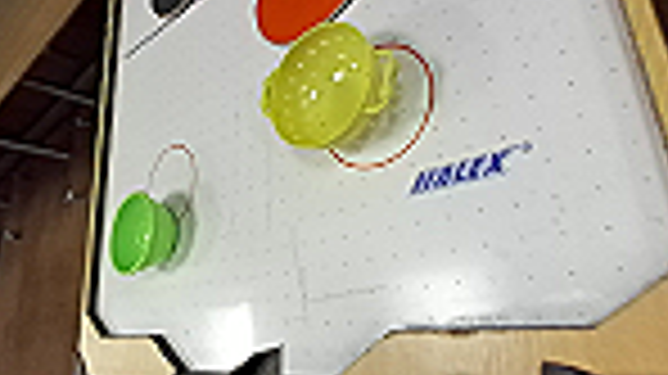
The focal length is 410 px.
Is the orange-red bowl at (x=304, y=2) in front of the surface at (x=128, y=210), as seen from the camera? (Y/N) Y
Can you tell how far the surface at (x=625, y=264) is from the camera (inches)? 9.4 inches
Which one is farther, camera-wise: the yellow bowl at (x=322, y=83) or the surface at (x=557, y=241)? the yellow bowl at (x=322, y=83)
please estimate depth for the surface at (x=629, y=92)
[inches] 10.1 inches
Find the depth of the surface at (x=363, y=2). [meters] 0.427 meters
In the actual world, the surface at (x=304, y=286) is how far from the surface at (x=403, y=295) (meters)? 0.113 meters
